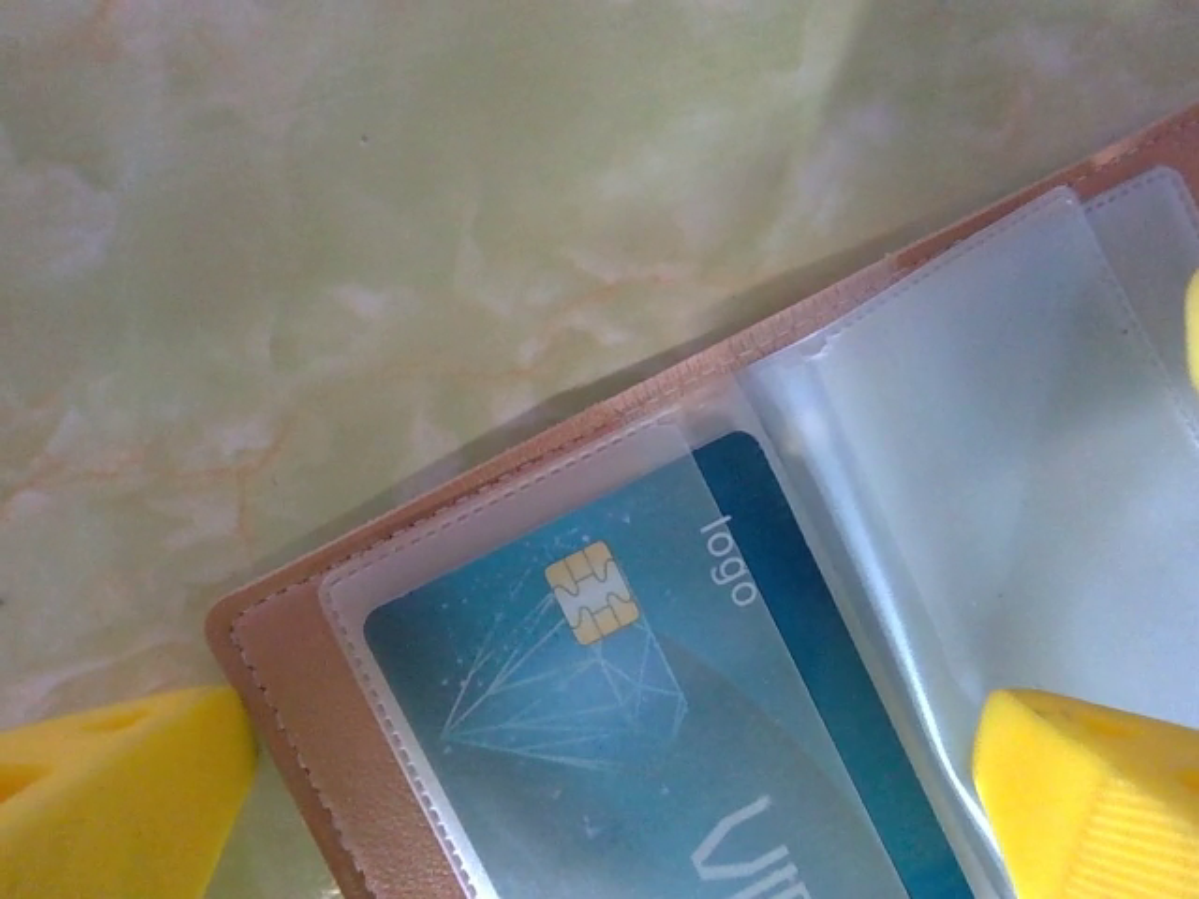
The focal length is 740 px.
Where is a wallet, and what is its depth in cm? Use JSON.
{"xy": [684, 650], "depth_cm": 9.4}
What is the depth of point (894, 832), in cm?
9.5
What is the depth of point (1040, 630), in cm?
10.1
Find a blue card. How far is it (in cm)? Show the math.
Position in the image: (619, 720)
Edge pixels: (470, 843), (858, 660)
Size in pixels = sqrt((858 - 470)^2 + (843 - 660)^2) = 429 px
True size: about 5.5 cm
Depth = focal length * true size / size in pixels = 740 * 5.5 / 429 = 9.5 cm
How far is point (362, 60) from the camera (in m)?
0.10
